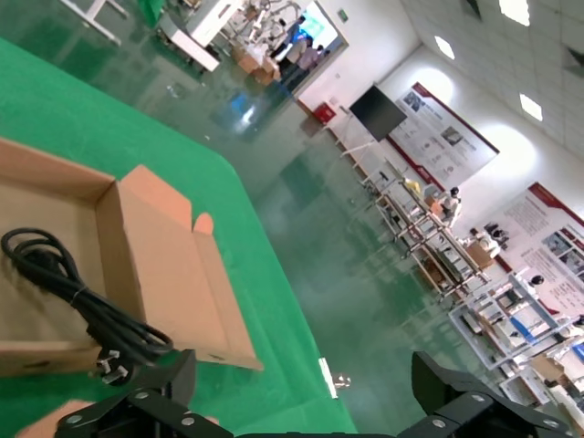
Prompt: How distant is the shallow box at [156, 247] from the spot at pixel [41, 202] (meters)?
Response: 0.146 m

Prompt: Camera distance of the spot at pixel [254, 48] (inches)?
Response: 242.3 in

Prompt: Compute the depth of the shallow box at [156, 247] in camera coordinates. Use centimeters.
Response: 47.4 cm

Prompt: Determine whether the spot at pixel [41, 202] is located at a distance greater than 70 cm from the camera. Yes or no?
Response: No

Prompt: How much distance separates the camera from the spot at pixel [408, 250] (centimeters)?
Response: 493.0 cm

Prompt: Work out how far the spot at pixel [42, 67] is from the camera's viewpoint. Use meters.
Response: 0.627 m

